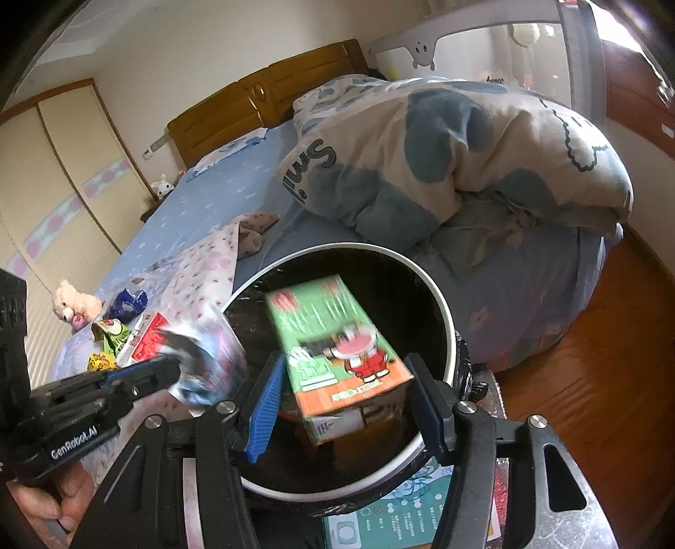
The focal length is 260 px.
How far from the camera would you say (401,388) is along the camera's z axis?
3.76 inches

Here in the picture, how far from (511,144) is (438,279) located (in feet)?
0.677

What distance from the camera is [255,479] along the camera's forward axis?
11.8 cm

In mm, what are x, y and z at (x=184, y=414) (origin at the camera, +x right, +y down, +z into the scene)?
(-138, 107, 176)

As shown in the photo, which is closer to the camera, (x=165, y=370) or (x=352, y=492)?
(x=352, y=492)

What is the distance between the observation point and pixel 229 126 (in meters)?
1.709

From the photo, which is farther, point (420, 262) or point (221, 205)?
point (221, 205)

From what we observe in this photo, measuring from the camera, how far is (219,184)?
1043 mm

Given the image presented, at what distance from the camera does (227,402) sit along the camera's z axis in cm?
7.5

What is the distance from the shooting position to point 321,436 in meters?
0.094

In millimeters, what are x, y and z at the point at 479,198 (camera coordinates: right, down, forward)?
(180, -121, 294)

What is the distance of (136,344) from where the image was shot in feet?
0.743

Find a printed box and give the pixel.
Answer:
(405,520)

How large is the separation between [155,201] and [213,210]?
2.070m

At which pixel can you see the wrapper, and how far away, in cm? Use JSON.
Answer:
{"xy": [207, 363], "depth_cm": 13.7}

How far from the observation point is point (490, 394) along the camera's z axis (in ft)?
1.377

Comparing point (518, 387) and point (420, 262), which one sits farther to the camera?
point (518, 387)

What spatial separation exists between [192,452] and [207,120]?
2428 mm

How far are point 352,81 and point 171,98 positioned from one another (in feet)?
5.257
